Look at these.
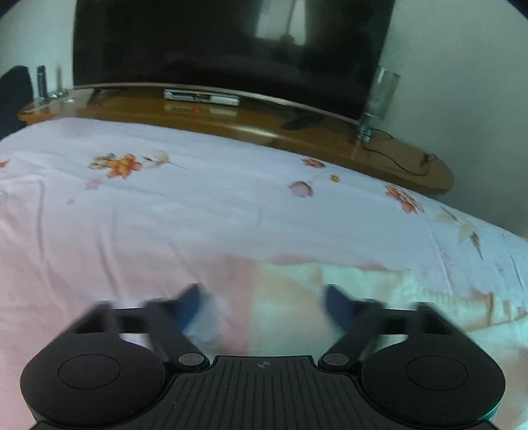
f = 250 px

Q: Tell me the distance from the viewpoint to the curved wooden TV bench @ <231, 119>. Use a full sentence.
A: Seen from the camera, the curved wooden TV bench @ <231, 119> lies at a depth of 0.699m.
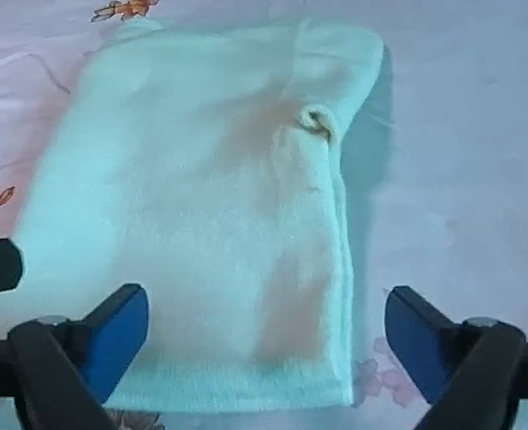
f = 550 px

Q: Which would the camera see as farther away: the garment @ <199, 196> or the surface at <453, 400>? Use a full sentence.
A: Of the garment @ <199, 196> and the surface at <453, 400>, the one farther from the camera is the garment @ <199, 196>.
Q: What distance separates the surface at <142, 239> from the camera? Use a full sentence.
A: From where the picture was taken, the surface at <142, 239> is about 0.267m away.
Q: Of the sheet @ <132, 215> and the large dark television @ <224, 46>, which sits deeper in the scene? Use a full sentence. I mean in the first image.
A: Of the pair the sheet @ <132, 215> and the large dark television @ <224, 46>, the one farther out is the large dark television.
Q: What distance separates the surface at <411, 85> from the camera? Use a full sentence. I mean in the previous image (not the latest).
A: The range from the camera to the surface at <411, 85> is 0.761m.
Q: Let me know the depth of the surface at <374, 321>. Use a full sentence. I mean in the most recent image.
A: Looking through the camera, the surface at <374, 321> is about 0.227m away.
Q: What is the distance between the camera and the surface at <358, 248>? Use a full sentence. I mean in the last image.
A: The distance between the lens and the surface at <358, 248> is 0.254m.
